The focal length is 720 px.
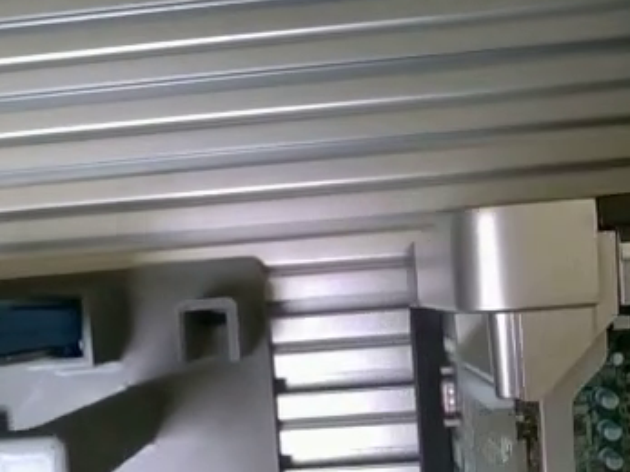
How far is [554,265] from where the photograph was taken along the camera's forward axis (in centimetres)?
19.7

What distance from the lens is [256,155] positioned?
14.67 inches

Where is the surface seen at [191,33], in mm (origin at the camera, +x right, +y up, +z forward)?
(-64, 104, 380)

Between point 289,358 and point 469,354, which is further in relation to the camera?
point 289,358

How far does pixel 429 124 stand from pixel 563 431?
0.656 ft

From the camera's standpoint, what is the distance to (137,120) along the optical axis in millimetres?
377

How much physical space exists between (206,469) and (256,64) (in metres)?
0.21

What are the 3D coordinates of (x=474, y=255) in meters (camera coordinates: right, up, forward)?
(0.044, -0.006, 0.202)

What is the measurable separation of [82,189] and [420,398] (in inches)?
8.02

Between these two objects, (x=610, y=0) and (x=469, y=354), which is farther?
(x=610, y=0)

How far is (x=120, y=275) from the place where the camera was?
367 mm

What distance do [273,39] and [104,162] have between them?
0.11 metres

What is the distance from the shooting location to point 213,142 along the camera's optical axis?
374mm

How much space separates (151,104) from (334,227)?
4.54 inches

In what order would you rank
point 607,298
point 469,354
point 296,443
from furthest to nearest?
point 296,443 → point 469,354 → point 607,298

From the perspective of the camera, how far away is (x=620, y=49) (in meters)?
0.37

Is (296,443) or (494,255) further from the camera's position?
(296,443)

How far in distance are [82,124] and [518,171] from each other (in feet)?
0.74

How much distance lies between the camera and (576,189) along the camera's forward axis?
0.37 m

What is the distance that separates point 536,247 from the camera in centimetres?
19.8

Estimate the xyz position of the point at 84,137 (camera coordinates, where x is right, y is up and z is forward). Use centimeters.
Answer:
(-12.1, 5.2, 37.8)

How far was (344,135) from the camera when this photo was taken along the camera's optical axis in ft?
1.22

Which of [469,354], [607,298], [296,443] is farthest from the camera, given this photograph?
[296,443]
